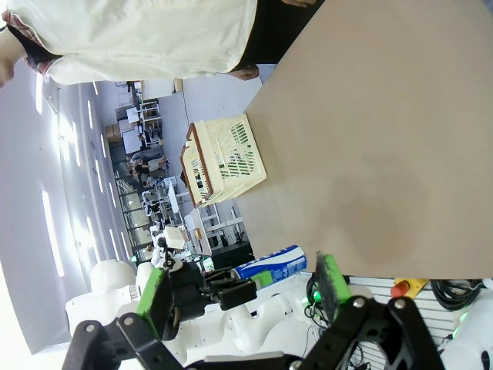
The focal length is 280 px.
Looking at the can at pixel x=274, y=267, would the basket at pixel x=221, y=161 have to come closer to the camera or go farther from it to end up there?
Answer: Closer.
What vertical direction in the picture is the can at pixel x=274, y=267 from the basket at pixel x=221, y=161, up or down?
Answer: Down.
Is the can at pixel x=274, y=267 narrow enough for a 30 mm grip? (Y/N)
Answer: N.
